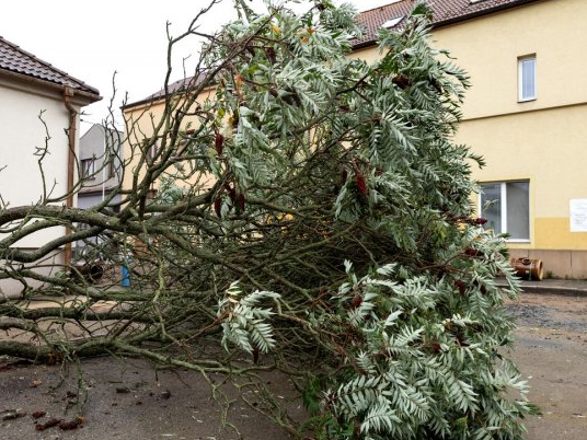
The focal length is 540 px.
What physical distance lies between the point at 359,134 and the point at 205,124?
102 centimetres

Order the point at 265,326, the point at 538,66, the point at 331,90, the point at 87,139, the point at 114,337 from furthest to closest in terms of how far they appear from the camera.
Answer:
1. the point at 87,139
2. the point at 538,66
3. the point at 114,337
4. the point at 331,90
5. the point at 265,326

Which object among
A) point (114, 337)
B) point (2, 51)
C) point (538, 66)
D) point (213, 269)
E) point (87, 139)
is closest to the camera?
point (213, 269)

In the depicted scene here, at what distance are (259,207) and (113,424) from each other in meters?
1.84

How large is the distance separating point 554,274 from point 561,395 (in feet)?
34.2

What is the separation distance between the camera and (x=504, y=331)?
11.8ft

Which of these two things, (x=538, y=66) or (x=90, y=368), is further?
(x=538, y=66)

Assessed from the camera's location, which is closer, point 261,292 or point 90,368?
point 261,292

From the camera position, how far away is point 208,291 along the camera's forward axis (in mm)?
4108

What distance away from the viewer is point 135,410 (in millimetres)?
4024

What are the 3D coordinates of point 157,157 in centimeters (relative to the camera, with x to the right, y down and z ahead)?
(-98, -45, 383)

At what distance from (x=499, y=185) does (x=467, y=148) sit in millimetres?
12594

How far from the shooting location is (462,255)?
132 inches

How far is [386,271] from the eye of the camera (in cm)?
292

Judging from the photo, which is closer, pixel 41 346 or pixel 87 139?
pixel 41 346

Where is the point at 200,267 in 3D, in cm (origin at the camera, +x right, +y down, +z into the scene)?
(-78, 40, 447)

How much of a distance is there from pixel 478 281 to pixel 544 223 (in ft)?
41.0

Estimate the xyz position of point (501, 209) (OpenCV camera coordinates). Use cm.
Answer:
(581, -30, 1547)

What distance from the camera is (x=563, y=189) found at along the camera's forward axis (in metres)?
14.2

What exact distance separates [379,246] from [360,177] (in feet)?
3.06

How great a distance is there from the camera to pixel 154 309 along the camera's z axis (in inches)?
151

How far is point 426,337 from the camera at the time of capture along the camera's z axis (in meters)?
2.76

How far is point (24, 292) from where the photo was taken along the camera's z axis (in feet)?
15.9
